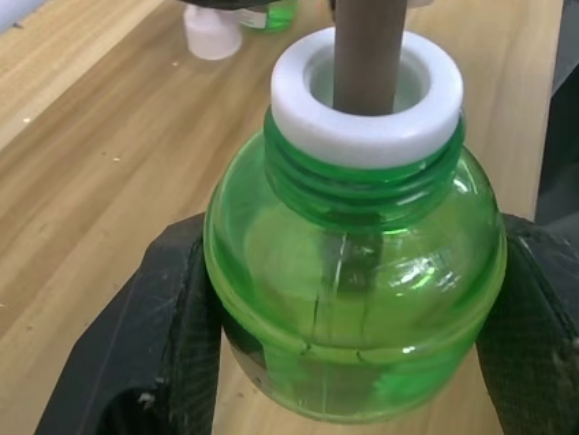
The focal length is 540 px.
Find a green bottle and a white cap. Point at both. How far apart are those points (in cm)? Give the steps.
Green bottle: at (357, 252), depth ≈ 6.6 cm
White cap: at (213, 36), depth ≈ 27.9 cm
Difference across the image ≈ 9.8 cm
Depth difference = 27.9 - 6.6 = 21.3 cm
Distance = sqrt(difference across the image^2 + depth difference^2) = sqrt(9.8^2 + 21.3^2) = 23.4 cm
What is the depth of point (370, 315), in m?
0.067
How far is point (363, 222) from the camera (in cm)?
6.4
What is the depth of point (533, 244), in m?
0.076
